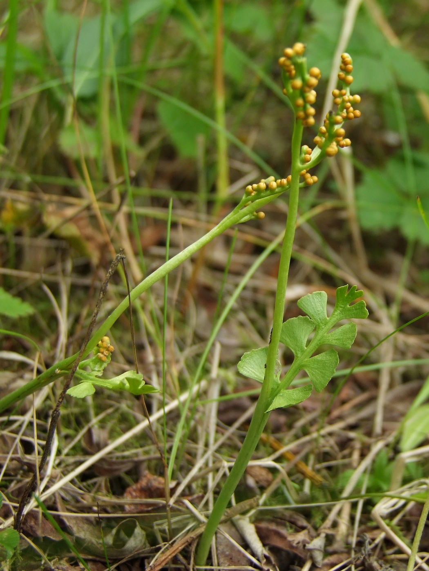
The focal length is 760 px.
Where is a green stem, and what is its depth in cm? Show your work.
Location: (270, 364)
Opposite edges: (202, 562), (301, 124)
Span in pixels = √((301 - 202)² + (562 - 124)²) = 449 px
True span ≈ 8.4 cm
Distance = focal length × true span / span in pixels = 760 × 8.4 / 449 = 14.2 cm
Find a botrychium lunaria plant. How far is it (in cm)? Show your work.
Location: (316, 302)
Opposite edges: (204, 562), (344, 54)
Span in pixels = √((344 - 204)² + (562 - 54)²) = 527 px
True span ≈ 9.8 cm
Distance = focal length × true span / span in pixels = 760 × 9.8 / 527 = 14.1 cm
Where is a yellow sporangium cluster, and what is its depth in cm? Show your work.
Location: (341, 113)
Opposite edges: (329, 156), (350, 58)
Span in pixels = √((350 - 329)² + (156 - 58)²) = 100 px
True span ≈ 1.8 cm
Distance = focal length × true span / span in pixels = 760 × 1.8 / 100 = 13.7 cm
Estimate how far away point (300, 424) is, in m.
0.211
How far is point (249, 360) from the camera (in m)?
0.143
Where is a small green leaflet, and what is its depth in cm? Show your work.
Location: (307, 346)
Opposite edges: (267, 411), (359, 290)
Span in pixels = √((359 - 267)² + (411 - 290)²) = 152 px
True span ≈ 2.9 cm
Distance = focal length × true span / span in pixels = 760 × 2.9 / 152 = 14.5 cm
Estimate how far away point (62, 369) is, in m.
0.146
